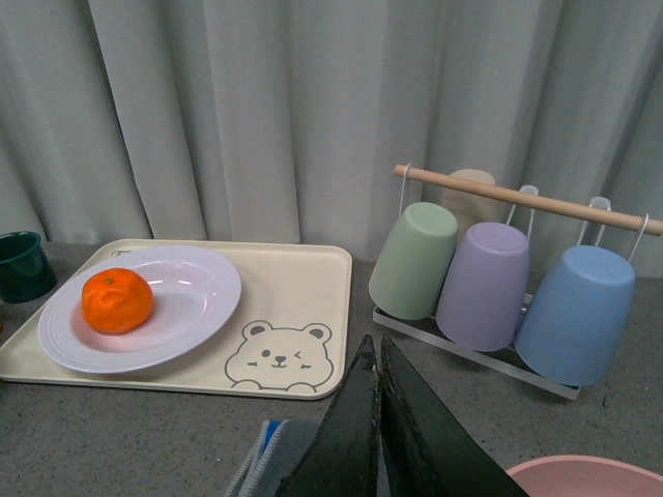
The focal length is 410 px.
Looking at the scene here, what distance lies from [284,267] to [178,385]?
0.238 metres

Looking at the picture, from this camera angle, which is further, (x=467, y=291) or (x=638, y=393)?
(x=638, y=393)

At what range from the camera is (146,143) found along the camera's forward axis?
0.534 meters

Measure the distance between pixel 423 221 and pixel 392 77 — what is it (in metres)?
0.190

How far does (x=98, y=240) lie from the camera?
67.0 cm

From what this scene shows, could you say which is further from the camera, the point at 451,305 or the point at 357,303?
the point at 357,303

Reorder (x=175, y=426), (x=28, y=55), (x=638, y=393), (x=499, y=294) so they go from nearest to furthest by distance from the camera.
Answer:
(x=499, y=294)
(x=175, y=426)
(x=638, y=393)
(x=28, y=55)

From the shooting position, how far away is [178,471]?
13.66 inches

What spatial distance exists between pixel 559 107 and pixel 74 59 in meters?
0.604

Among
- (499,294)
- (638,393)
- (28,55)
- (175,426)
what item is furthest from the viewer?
(28,55)

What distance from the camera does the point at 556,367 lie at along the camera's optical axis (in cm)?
35.4

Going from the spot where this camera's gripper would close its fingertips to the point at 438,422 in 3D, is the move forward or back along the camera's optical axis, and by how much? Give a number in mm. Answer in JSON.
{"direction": "back", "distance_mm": 30}

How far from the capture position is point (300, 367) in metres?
0.443

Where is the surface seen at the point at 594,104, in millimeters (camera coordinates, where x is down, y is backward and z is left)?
(-178, -485, -311)

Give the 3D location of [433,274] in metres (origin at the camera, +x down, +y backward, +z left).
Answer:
(0.020, -0.397, -0.098)

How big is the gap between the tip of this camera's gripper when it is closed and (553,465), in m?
0.225

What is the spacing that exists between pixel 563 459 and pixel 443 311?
171 mm

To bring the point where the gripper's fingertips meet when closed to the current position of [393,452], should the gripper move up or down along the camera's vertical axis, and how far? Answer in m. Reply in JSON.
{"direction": "down", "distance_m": 0.017}

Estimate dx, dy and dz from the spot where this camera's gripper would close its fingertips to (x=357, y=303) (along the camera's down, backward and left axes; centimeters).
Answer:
(4.3, -43.8, -2.6)

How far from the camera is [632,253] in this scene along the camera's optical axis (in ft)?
1.188

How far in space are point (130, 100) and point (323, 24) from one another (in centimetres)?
25.1

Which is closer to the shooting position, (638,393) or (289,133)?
(638,393)

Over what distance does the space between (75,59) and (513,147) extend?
547 mm

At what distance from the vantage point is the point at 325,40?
0.469 m

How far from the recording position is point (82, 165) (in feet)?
1.898

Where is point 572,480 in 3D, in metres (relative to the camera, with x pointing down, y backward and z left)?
(0.143, -0.256, -0.151)

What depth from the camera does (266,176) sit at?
556 mm
